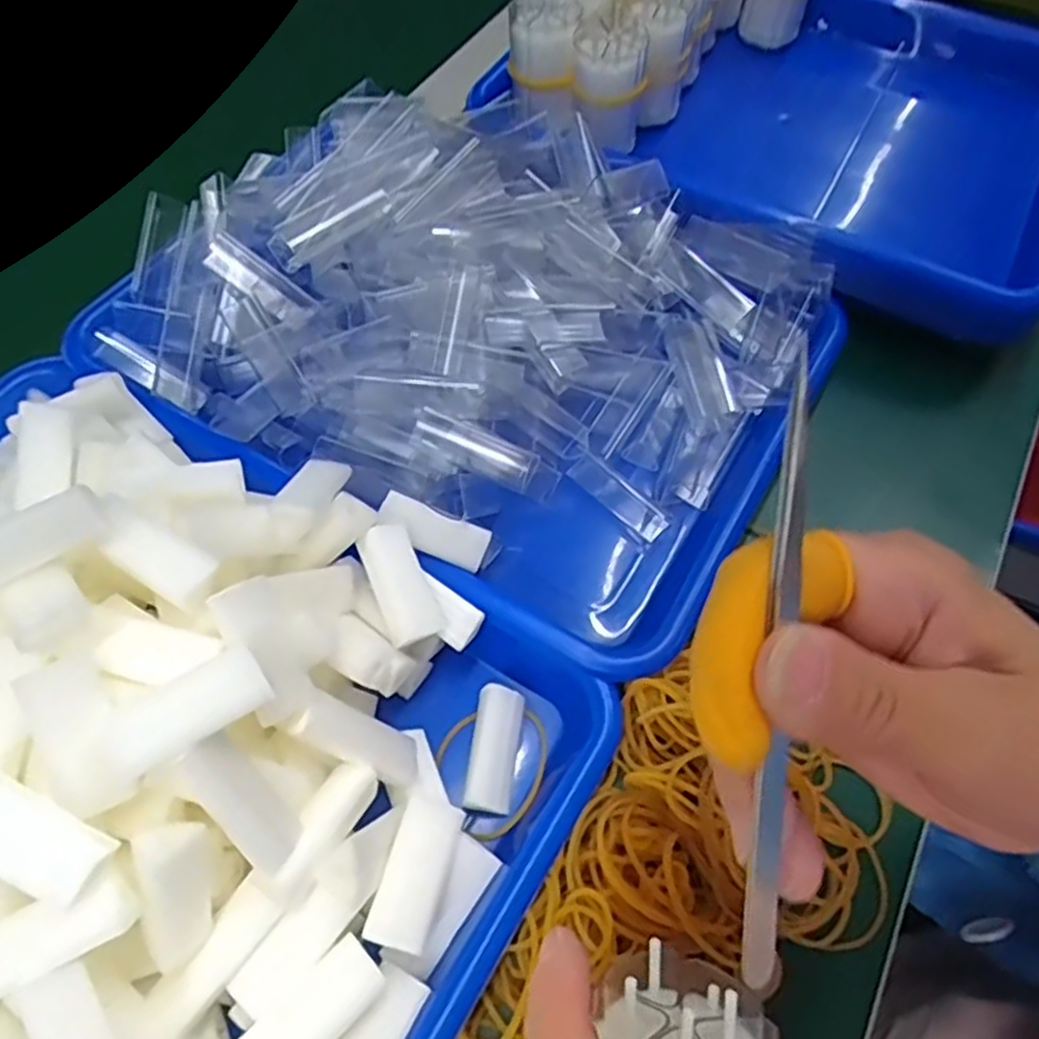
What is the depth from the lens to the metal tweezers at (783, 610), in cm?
15.7
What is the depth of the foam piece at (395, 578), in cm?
28.5
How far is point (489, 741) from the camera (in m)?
0.28
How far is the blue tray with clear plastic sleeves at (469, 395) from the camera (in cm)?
36.7
